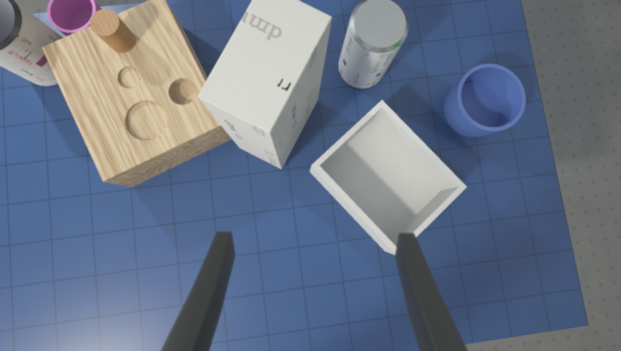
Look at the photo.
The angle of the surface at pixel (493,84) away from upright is 6°.
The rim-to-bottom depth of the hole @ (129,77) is 4 millimetres.
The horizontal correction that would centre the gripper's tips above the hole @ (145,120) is 223 millimetres.
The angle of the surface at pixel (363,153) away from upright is 90°.
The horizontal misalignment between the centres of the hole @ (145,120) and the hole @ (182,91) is 54 millimetres.
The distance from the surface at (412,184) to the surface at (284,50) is 286 millimetres.
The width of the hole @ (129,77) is 28 millimetres.
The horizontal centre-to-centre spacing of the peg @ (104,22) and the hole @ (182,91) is 96 millimetres.
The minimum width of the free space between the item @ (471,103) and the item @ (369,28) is 92 millimetres.
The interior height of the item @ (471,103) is 46 millimetres.
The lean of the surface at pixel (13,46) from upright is 1°.
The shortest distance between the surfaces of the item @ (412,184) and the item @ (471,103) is 66 millimetres.
